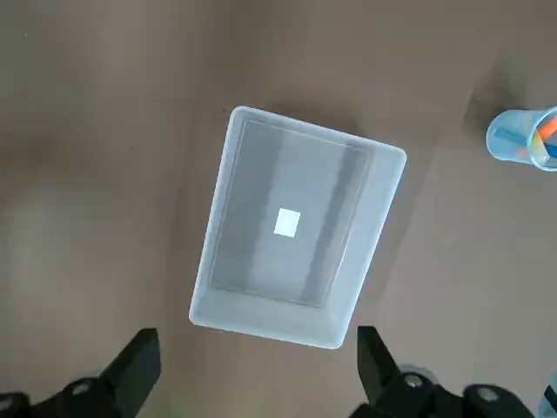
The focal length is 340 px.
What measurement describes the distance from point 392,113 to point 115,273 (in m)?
0.535

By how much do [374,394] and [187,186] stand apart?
1.587 ft

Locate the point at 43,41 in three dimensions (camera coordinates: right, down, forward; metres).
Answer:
(-0.338, -0.243, 0.480)

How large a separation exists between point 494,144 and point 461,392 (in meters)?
0.506

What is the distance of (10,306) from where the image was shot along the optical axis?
1.909 ft

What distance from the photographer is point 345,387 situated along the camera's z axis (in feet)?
2.197

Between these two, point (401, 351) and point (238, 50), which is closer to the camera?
point (238, 50)

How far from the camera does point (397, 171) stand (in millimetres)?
464

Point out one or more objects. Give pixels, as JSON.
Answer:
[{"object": "clear box", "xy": [296, 226]}]

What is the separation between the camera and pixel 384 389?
99 millimetres

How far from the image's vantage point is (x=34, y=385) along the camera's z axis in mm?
625

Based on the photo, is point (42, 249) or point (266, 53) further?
point (42, 249)

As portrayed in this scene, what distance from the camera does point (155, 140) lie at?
0.525 metres

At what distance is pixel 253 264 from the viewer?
1.938 feet

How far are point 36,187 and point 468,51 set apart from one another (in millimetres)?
713

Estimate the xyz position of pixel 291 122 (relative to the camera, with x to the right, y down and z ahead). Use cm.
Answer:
(1.7, -12.1, 46.4)

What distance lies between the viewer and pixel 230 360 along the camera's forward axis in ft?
2.092

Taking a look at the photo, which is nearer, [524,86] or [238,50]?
[238,50]
